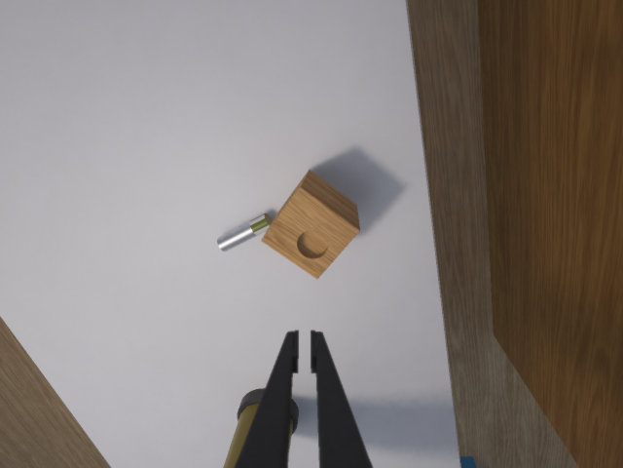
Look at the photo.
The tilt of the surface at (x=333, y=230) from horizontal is 0°.
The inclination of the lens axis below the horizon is 67°.
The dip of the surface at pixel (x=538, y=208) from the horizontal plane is 90°.
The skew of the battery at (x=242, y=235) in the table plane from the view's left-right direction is 29°.
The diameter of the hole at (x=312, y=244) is 28 millimeters.
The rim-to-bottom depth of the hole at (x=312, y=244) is 8 millimeters.
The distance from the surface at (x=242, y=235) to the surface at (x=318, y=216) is 113 millimeters.
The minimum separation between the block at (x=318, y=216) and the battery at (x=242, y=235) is 8 millimeters.
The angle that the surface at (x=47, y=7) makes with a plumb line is 90°.
